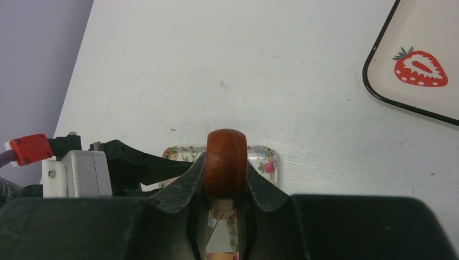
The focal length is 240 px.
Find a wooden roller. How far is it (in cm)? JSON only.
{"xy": [225, 170], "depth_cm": 8.8}
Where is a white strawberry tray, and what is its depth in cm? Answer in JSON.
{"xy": [412, 64], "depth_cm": 30.7}
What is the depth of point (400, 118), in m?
0.303
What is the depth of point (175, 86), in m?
0.477
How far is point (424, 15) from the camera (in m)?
0.313
